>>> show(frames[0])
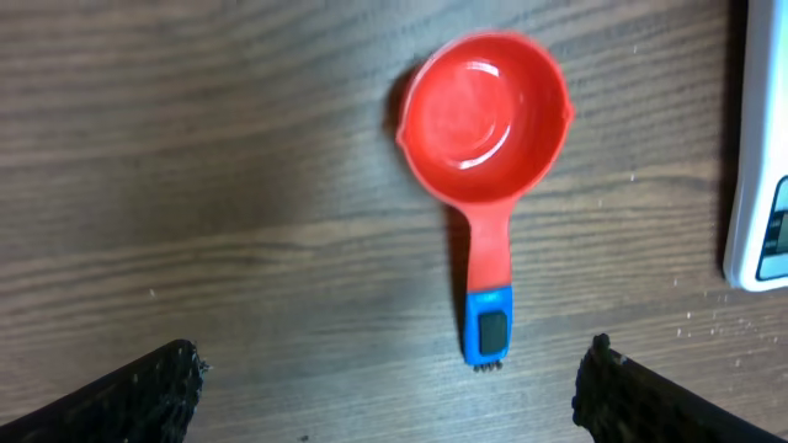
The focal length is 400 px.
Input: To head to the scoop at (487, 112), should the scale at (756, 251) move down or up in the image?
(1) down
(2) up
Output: (2) up
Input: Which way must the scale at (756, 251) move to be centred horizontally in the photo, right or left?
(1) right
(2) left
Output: (2) left
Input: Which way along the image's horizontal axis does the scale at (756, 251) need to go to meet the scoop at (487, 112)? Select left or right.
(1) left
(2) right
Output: (1) left
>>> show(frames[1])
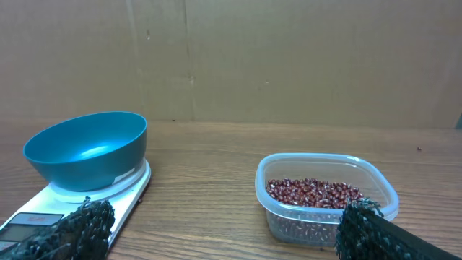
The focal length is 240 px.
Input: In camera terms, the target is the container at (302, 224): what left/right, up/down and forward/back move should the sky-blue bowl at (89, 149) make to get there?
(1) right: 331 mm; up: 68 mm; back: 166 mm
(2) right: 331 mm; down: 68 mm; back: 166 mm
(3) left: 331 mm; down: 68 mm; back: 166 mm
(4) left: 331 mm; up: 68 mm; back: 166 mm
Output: (2) right: 331 mm; down: 68 mm; back: 166 mm
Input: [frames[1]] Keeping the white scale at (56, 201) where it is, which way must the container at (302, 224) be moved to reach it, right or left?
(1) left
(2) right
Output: (1) left
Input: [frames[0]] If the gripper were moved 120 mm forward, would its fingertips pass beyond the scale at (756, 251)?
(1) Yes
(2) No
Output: (1) Yes
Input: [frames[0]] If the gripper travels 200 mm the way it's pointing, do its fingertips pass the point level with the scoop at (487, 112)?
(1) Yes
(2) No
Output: (1) Yes
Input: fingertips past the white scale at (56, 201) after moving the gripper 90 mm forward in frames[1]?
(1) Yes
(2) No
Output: (2) No
